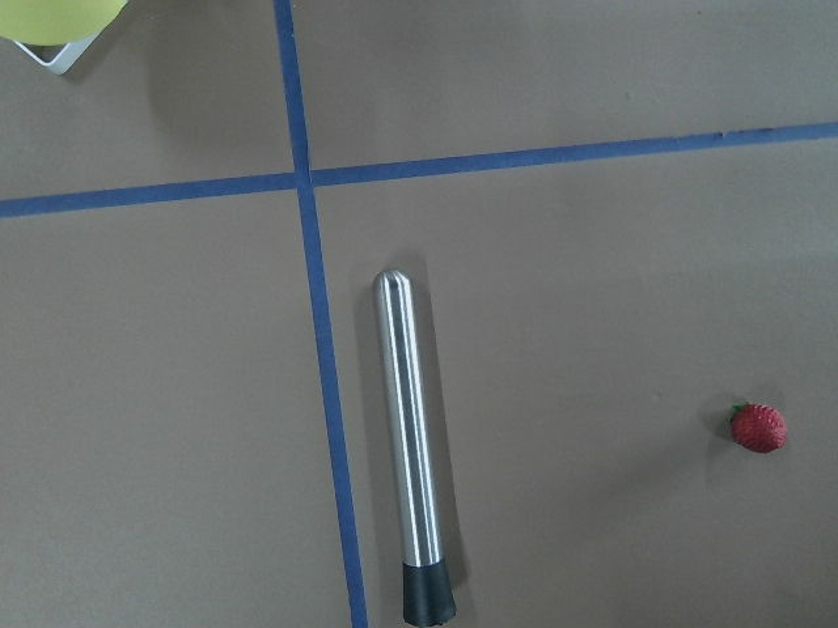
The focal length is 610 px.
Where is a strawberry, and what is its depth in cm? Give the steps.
Location: (757, 425)
Edges: (758, 404), (758, 452)
Apparent size = 452 - 404 = 48 px
Actual size ~ 2.9 cm
Distance from the camera = focal length * actual size / apparent size = 610 * 2.9 / 48 = 36.9 cm
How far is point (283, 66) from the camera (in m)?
0.357
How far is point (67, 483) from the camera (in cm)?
35.1
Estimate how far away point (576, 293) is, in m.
0.383
